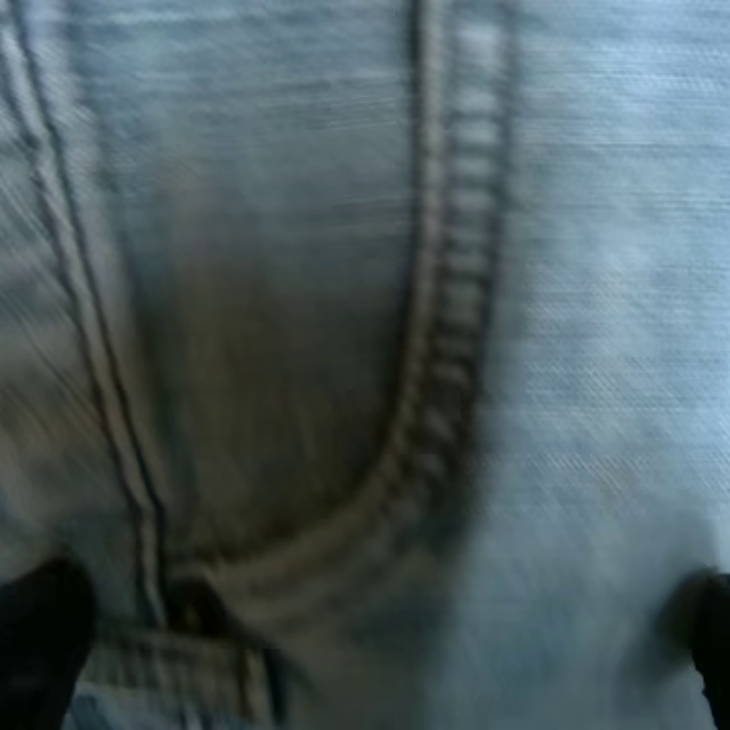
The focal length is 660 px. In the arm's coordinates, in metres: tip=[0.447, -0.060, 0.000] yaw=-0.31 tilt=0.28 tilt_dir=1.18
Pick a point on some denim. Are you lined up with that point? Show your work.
Denim: pixel (406, 317)
Spot straight below the gripper: (391, 587)
Offset right in the picture ≈ 0.002 m
Offset up in the picture ≈ 0.040 m
Picture right, in the arm's axes = (cos(yaw), sin(yaw)) = (cos(-0.31), sin(-0.31)) = (0.952, -0.305)
Picture up, in the arm's axes = (-sin(yaw), cos(yaw)) = (0.305, 0.952)
Move = offset right × picture right + offset up × picture up = 0.002 × (0.952, -0.305) + 0.040 × (0.305, 0.952) = (0.014, 0.037) m
Goal = tip + move = (0.447, -0.060) + (0.014, 0.037) = (0.461, -0.023) m
Length of the move = √(0.014² + 0.037²) = 0.040 m
Lined up (within 0.02 m)? 0.040 ≥ 0.02, so no
